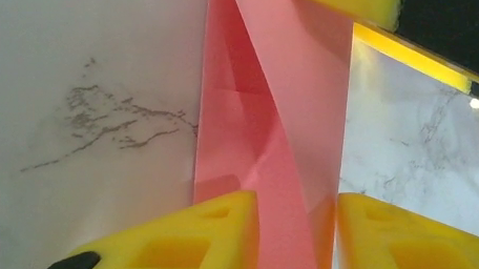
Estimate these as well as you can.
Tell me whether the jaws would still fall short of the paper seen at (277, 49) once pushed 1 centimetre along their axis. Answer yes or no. yes
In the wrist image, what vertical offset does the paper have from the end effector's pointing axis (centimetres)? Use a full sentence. The up/down offset of the paper from the tool axis, in the gripper's own frame, is 3.1 centimetres up.
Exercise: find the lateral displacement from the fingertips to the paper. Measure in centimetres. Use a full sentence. For the fingers to line up with the paper, the hand should shift 0.5 centimetres to the left.
